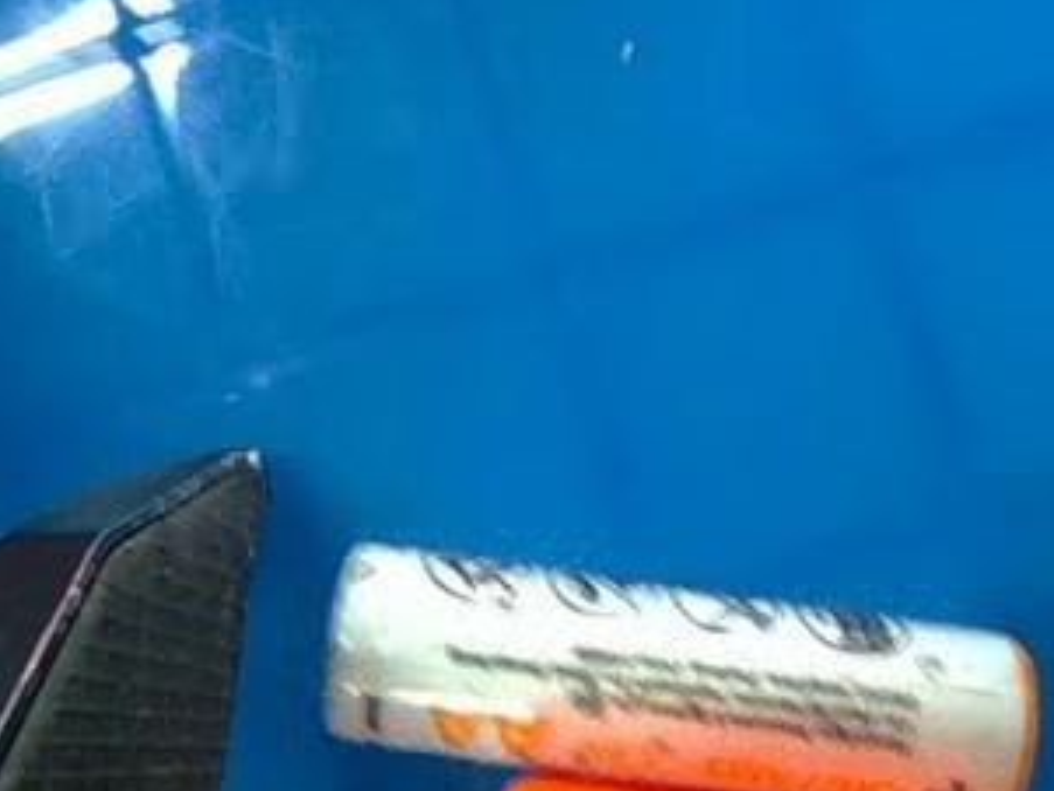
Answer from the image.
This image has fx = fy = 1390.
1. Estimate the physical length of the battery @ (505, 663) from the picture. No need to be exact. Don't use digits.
Forty-eight millimetres.
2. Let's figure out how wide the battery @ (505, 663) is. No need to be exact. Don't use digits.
Thirteen millimetres.
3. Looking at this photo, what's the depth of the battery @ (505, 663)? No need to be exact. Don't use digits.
Ninety-five millimetres.
